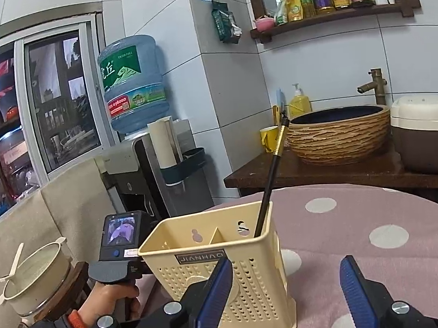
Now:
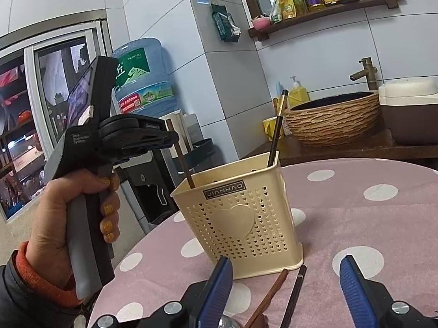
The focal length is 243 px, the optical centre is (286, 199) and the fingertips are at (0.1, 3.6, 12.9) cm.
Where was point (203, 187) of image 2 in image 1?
[175, 250]
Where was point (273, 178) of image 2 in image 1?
[262, 248]
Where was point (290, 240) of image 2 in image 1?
[282, 309]
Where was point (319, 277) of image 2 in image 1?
out of view
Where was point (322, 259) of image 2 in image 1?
[317, 327]
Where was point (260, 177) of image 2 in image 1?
[246, 248]
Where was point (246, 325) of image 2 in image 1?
out of view
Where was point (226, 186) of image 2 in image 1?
[203, 254]
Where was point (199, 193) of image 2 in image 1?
[171, 257]
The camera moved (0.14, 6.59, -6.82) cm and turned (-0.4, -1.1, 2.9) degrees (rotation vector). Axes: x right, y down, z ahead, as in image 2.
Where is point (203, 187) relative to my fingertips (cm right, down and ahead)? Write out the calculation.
Match in image 1: (175, 250)
Lens distortion: too large to triangulate
Depth ~ 27.5 cm
Right of the camera ~ -9.8 cm
Down from the camera ~ -1.5 cm
From the fingertips = (right, down, depth) - fingertips = (-9.8, -1.5, 27.5) - (0.1, 3.6, 12.9) = (-9.9, -5.1, 14.6) cm
Between the fingers? no
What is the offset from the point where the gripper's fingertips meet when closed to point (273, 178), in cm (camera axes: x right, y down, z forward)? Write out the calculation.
Match in image 1: (262, 248)
Lens distortion: small
Corrected for the turn = (262, 248) rotated by (0.4, 1.1, -2.9) degrees = (269, 247)
Disparity in y = 247 - 178 = 69 px
Pixels from centre = 247 - 199 = 48 px
Depth = (focal length * move down - pixels from centre * move ahead) / disparity = (243 * 6.59 - 48 * (-6.82)) / 69 = (1601.37 - (-327.36)) / 69 = 1928.73 / 69 = 28.0 cm
Right of the camera = (x - centre x) * depth / focal length = (273 - 286) * 28.0 / 243 = -1.5 cm
Down from the camera = (y - centre y) * depth / focal length = (178 - 199) * 28.0 / 243 = -2.4 cm
From the fingertips = (right, down, depth) - fingertips = (-1.5, -2.4, 28.0) - (0.1, 3.6, 12.9) = (-1.6, -6.0, 15.1) cm
Between the fingers? no
